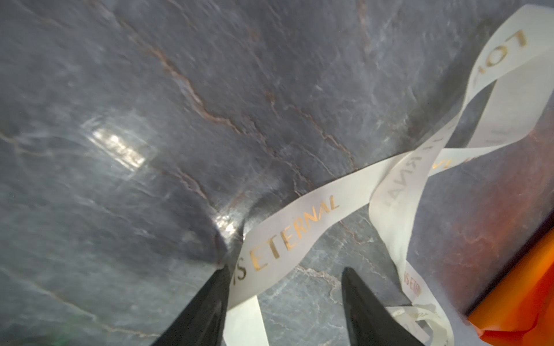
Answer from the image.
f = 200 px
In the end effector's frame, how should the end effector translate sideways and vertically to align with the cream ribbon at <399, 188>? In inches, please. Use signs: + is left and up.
-2.8, 1.1
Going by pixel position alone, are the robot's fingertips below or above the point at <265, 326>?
above
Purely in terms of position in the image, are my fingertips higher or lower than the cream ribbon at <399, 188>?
lower
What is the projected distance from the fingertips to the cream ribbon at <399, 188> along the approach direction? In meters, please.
0.035
